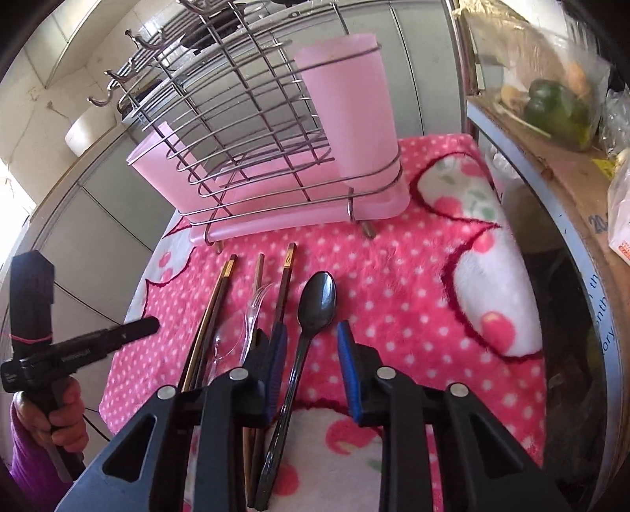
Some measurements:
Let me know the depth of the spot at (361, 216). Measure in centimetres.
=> 20.5 centimetres
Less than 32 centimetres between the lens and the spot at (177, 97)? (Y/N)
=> N
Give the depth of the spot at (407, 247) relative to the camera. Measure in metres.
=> 0.204 metres
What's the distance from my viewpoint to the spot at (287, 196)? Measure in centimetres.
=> 23.9 centimetres
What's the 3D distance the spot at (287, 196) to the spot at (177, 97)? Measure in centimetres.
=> 86.6 centimetres
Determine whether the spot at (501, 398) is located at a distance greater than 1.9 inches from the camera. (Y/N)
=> Y
